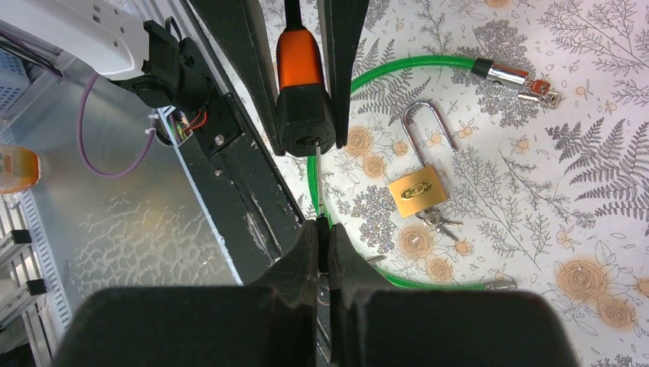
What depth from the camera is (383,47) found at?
0.43 metres

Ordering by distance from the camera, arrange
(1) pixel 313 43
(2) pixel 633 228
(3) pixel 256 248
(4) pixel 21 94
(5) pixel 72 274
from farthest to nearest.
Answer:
(4) pixel 21 94
(5) pixel 72 274
(3) pixel 256 248
(2) pixel 633 228
(1) pixel 313 43

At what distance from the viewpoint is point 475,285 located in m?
0.37

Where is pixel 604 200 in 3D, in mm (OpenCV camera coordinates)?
(287, 14, 339)

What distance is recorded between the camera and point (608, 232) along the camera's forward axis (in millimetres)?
336

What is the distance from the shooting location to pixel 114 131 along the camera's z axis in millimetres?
580

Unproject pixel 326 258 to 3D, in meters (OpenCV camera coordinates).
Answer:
(0.000, 0.023, 0.105)

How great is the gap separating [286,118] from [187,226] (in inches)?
17.34

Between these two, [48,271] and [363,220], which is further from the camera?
[48,271]

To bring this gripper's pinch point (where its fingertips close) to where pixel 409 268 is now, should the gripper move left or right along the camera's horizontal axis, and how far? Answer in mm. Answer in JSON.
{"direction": "right", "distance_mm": 99}

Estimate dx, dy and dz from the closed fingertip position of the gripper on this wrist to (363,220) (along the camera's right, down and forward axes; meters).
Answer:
(0.046, 0.024, 0.272)

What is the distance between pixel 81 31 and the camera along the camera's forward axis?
1.011 feet

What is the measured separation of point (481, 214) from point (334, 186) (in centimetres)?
17.9

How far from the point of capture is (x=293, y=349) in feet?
0.17

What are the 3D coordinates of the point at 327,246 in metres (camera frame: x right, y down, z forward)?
(0.000, 0.020, 0.112)

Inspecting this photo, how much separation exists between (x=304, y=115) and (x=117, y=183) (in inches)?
22.30

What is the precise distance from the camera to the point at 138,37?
36.8cm

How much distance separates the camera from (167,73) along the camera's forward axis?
40.8 centimetres

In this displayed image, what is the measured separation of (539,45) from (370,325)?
0.45 meters

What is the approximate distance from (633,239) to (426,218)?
0.658 ft

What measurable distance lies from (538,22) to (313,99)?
0.38 metres

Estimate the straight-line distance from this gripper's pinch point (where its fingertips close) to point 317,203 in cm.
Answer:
29.2

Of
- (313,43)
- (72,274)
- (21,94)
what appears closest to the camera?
(313,43)

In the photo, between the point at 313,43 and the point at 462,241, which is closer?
the point at 313,43

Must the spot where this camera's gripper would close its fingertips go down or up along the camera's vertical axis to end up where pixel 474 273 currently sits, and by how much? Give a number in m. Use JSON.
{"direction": "down", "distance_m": 0.080}

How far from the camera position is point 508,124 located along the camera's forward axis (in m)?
0.37

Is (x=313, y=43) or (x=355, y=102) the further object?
(x=355, y=102)
